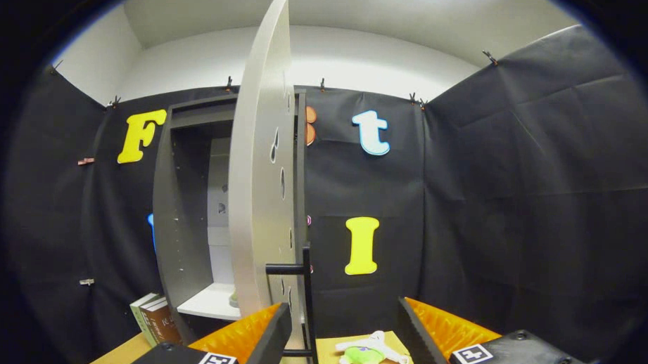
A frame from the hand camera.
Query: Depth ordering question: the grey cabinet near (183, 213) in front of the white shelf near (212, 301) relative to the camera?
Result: no
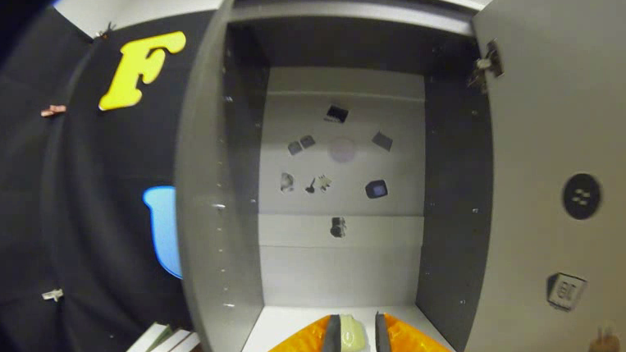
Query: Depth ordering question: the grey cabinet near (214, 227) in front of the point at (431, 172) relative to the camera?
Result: yes
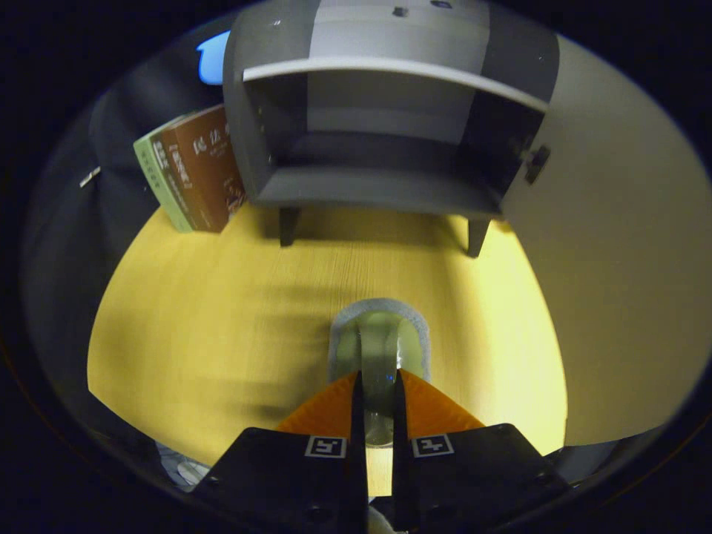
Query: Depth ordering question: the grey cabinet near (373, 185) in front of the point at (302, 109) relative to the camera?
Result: yes
